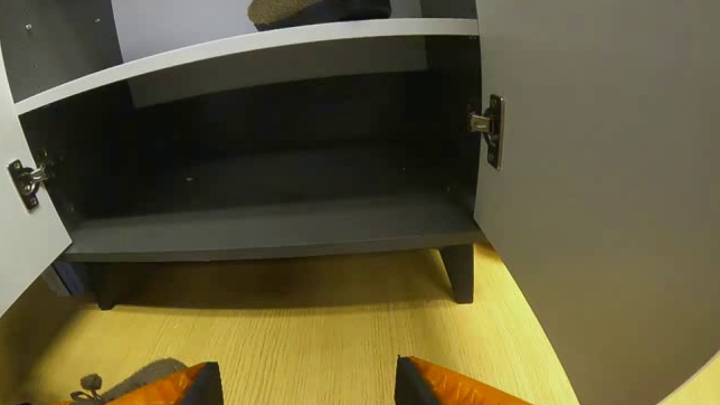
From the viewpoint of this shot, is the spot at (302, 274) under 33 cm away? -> no
